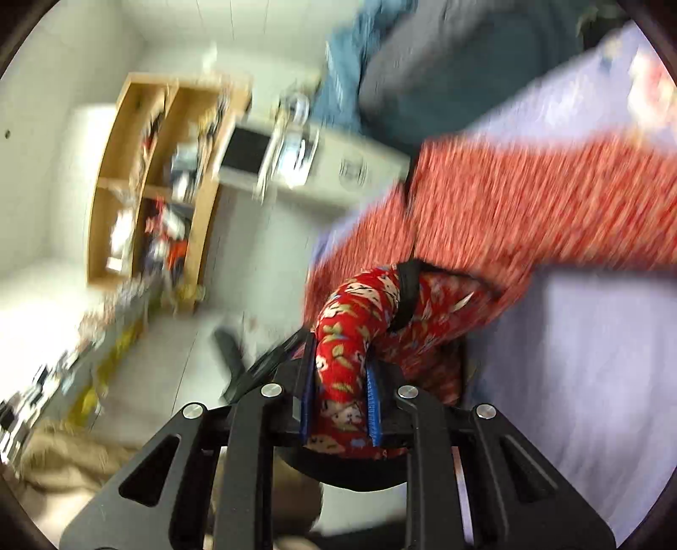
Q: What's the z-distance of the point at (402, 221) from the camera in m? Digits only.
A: 0.443
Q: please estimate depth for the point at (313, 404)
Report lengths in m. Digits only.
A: 0.085
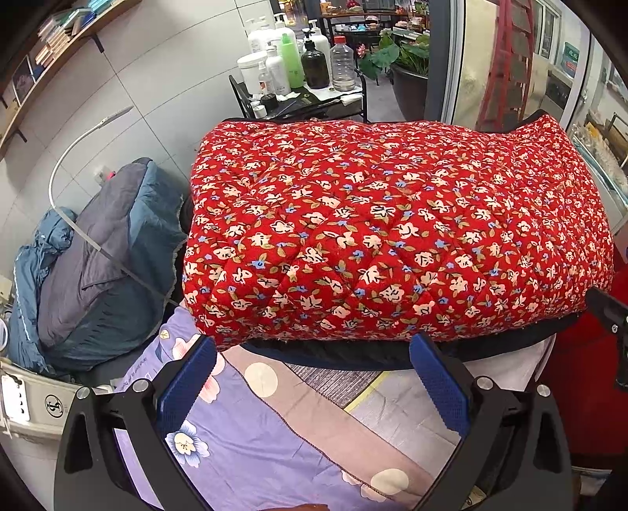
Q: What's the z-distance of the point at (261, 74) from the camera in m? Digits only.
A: 0.540
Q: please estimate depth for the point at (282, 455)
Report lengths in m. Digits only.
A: 0.335
